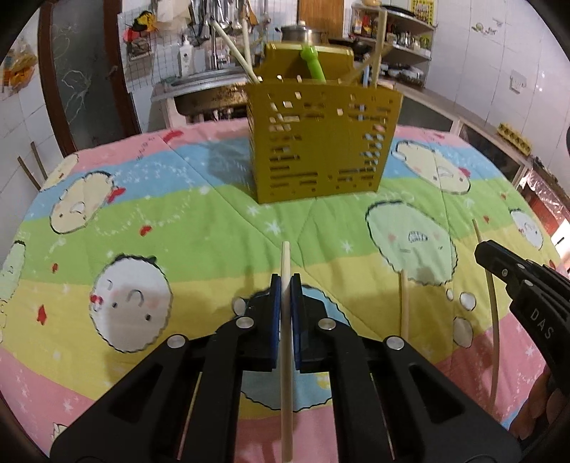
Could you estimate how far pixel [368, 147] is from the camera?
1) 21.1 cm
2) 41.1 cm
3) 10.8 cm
1
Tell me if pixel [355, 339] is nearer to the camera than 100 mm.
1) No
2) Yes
2
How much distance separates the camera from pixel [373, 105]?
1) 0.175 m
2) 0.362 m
1
